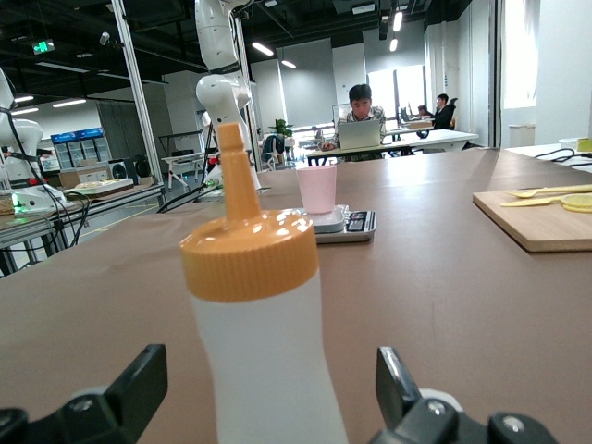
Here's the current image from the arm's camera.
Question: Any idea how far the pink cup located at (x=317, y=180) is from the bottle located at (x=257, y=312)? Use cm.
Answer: 53.2 cm

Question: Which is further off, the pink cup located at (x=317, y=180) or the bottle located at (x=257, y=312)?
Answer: the pink cup

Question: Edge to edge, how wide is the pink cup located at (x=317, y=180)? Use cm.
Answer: 6.4 cm

